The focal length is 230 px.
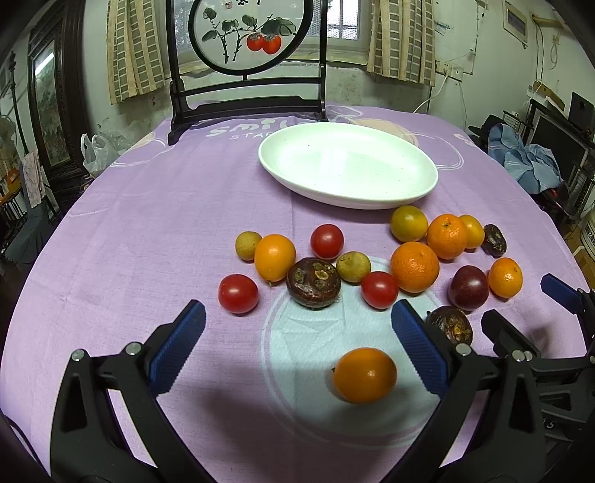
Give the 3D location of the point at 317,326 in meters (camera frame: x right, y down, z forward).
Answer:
(0.015, 0.067, 0.161)

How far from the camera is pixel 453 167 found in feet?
1.09

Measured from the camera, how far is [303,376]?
0.435ft

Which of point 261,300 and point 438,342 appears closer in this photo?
point 438,342

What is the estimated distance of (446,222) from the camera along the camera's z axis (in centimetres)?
18.9

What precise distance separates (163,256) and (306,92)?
1.06 meters

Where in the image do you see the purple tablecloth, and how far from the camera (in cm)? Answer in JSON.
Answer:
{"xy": [149, 230], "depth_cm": 22.7}

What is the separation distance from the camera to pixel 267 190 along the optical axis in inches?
10.95

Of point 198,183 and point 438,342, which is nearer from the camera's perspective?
point 438,342

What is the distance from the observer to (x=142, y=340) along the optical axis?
140 mm

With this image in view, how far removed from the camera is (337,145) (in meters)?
0.37

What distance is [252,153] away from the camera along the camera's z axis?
0.35 meters

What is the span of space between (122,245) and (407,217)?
0.31 m

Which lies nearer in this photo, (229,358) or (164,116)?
(229,358)

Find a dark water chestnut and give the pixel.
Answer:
[452,327]

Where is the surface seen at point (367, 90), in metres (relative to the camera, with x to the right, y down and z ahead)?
(0.346, -0.724, 0.928)

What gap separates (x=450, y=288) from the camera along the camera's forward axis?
0.525 feet

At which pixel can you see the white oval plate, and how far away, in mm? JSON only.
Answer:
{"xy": [283, 164], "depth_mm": 314}

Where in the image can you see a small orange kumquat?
(505, 278)

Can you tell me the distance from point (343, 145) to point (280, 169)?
13.8 centimetres

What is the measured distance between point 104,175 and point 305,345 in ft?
1.49
